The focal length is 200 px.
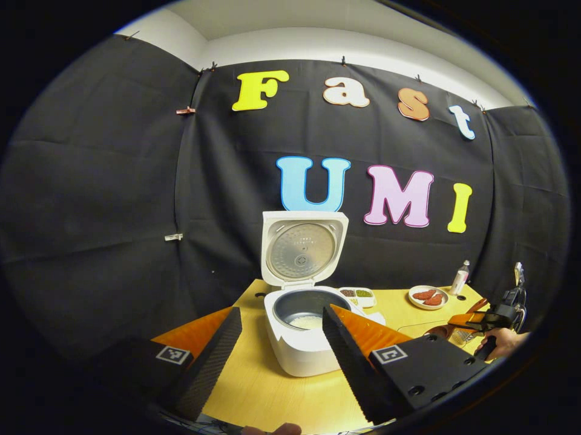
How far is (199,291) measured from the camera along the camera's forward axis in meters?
0.88

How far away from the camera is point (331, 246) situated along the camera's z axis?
0.54m

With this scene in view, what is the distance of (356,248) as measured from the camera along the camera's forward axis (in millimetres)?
839

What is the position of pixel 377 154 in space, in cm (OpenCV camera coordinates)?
(40.2, -32.8, 77.8)

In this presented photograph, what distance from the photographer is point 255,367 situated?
1.084 feet

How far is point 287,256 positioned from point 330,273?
16.8cm

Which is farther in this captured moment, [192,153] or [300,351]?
[192,153]

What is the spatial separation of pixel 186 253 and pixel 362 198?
2.937 feet

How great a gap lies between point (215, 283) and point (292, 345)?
2.586ft

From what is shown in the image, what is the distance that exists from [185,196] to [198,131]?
0.38 metres

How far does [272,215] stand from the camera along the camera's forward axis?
0.46 m

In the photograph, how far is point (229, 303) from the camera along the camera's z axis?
37.59 inches

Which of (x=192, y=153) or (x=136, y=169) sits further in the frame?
(x=192, y=153)

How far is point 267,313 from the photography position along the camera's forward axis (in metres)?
0.42

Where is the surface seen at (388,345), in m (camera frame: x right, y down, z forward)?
(0.054, 0.076, 0.071)

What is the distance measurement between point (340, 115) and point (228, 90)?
1.951 ft

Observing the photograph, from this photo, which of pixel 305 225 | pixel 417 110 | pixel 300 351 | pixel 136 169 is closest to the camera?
pixel 300 351

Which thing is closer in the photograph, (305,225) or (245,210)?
(305,225)

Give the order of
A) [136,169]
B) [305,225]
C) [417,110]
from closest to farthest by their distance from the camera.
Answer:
[305,225]
[136,169]
[417,110]

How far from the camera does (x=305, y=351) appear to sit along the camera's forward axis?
0.25 metres

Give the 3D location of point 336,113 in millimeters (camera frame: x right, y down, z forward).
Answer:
(220, -553, 765)

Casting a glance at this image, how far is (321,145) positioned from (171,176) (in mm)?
710

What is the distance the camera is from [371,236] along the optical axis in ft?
2.72
